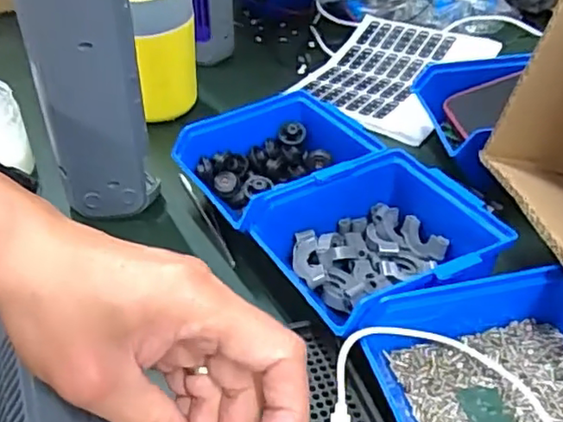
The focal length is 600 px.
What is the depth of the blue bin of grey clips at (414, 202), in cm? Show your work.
Edge pixels: (249, 228), (516, 239)
Real span ≈ 18.1 cm
Span in the image = √((516 - 249)² + (239 - 228)²) = 267 px
Depth = focal length × real span / span in the image = 600 × 18.1 / 267 = 40.7 cm
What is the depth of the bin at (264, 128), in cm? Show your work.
Edge pixels: (200, 198), (342, 114)
Real span ≈ 13.5 cm
Span in the image = √((342 - 200)² + (198 - 114)²) = 165 px
Depth = focal length × real span / span in the image = 600 × 13.5 / 165 = 49.1 cm
